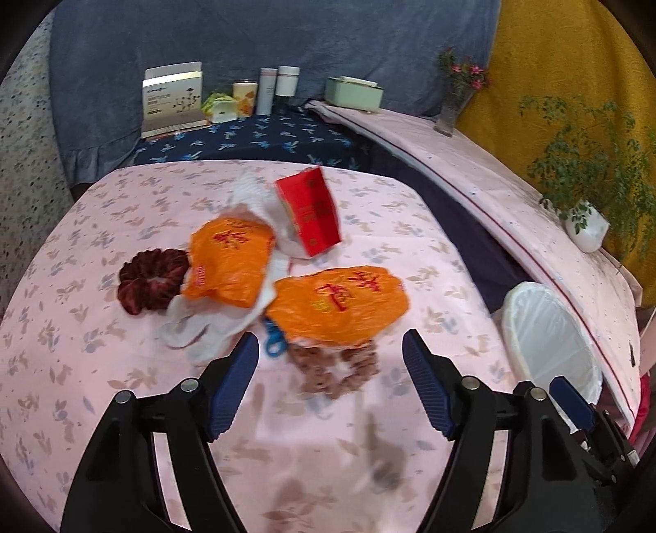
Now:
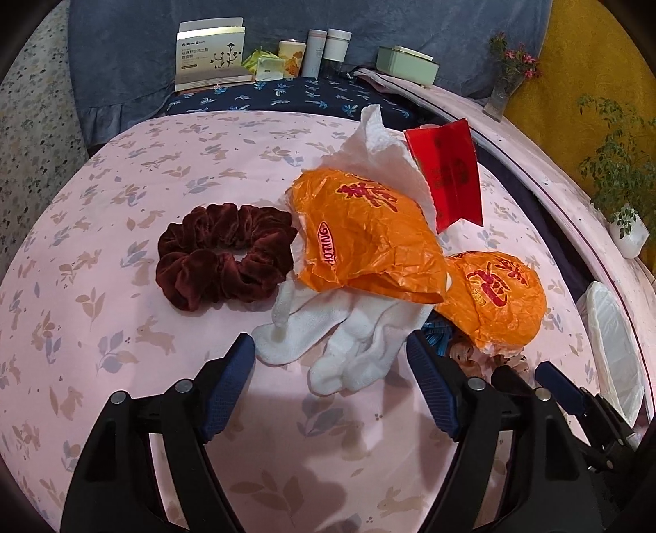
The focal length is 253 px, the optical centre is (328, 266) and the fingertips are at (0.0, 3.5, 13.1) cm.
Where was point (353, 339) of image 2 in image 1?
[218, 331]
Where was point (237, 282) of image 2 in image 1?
[157, 297]
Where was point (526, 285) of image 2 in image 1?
[378, 292]
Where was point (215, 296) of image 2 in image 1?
[149, 306]
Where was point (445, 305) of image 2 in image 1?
[272, 311]
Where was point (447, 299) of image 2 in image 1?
[274, 306]
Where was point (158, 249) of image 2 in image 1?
[119, 279]
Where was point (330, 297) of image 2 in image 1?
[207, 305]
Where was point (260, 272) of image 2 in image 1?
[169, 291]
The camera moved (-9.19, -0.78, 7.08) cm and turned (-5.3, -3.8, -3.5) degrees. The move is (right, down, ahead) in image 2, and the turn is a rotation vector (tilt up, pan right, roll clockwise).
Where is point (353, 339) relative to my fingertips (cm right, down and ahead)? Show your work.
Same point in image 1: (218, 331)
Lens distortion: too large to triangulate
Depth: about 12.4 cm
Right of the camera = (x - centre x) * depth / focal length = (353 - 328) * 12.4 / 253 = 1.2 cm
Down from the camera = (y - centre y) * depth / focal length = (339 - 266) * 12.4 / 253 = 3.6 cm
Offset = (right, down, depth) - fingertips = (1.2, 3.6, 12.4) - (0.0, 3.5, 13.1) = (1.2, 0.1, -0.7) cm
Would closing now pinch that exact spot? yes
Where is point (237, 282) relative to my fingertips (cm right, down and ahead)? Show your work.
Same point in image 1: (157, 297)
Lens distortion: too large to triangulate
Depth: about 12.4 cm
Right of the camera: about -4.7 cm
Down from the camera: about 0.8 cm
Offset = (right, down, depth) - fingertips = (-4.7, 0.8, 12.4) - (0.0, 3.5, 13.1) = (-4.7, -2.7, -0.7) cm
Would closing now pinch that exact spot? no
